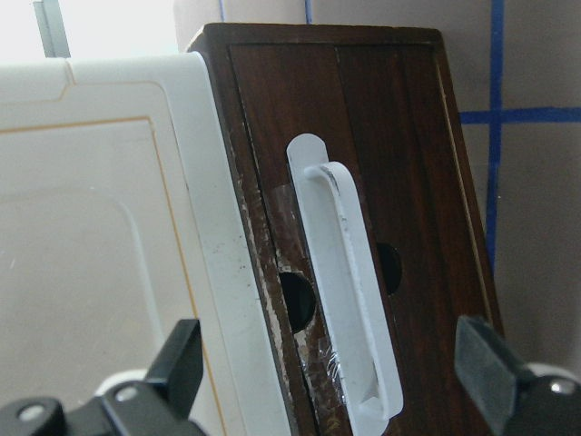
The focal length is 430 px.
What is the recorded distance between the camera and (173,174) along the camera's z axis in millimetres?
234

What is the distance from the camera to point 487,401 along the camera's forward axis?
0.121m

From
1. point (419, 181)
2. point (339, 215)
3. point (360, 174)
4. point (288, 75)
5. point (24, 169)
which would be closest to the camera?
point (24, 169)

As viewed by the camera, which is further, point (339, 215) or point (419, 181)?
point (419, 181)

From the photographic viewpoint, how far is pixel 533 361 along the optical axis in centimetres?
34.3

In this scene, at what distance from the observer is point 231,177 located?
25.0 centimetres

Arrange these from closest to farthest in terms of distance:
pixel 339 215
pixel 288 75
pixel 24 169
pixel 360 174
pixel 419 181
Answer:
pixel 24 169 → pixel 339 215 → pixel 288 75 → pixel 360 174 → pixel 419 181

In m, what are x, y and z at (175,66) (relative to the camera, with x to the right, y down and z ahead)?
(-0.069, -0.084, 0.238)

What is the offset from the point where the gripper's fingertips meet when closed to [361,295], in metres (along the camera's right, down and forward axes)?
(0.025, 0.007, 0.085)

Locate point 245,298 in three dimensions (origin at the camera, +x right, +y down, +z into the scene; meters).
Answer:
(-0.031, 0.048, 0.250)

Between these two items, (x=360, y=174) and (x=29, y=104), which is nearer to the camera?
(x=29, y=104)

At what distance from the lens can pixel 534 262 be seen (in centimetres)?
32.3

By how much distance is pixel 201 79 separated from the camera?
0.245 m

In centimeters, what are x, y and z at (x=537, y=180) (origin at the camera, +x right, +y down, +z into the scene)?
(17.3, -2.6, 30.6)

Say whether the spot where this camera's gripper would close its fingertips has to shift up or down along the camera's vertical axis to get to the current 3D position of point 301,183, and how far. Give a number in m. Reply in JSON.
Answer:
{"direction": "up", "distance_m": 0.059}

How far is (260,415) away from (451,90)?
0.918ft

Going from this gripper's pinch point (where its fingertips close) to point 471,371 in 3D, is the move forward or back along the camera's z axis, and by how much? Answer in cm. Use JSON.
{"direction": "back", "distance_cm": 2.7}

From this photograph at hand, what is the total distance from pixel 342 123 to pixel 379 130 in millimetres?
33

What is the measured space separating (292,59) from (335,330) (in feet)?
0.569

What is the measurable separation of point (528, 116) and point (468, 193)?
73 millimetres

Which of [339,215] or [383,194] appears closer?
[339,215]

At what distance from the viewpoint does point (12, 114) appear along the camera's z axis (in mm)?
200

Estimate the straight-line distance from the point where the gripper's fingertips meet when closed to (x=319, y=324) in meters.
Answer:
0.111

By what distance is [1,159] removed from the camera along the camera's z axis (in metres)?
0.197

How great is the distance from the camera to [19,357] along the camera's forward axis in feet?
0.645

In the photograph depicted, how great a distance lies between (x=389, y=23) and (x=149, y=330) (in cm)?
32.7

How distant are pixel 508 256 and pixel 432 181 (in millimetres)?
89
